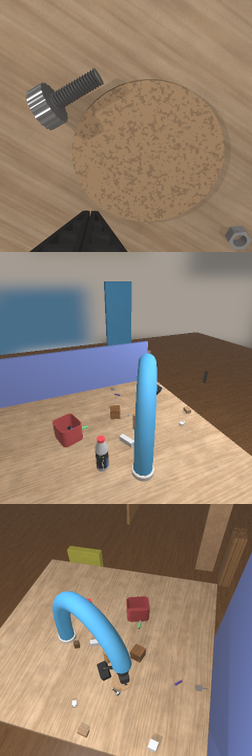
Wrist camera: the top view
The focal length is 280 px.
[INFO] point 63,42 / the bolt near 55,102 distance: 3.4 cm
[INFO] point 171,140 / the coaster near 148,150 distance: 1.5 cm
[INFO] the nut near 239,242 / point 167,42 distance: 13.6 cm
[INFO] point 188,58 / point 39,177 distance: 11.3 cm
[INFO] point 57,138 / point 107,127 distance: 3.2 cm
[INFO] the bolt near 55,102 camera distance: 14.4 cm
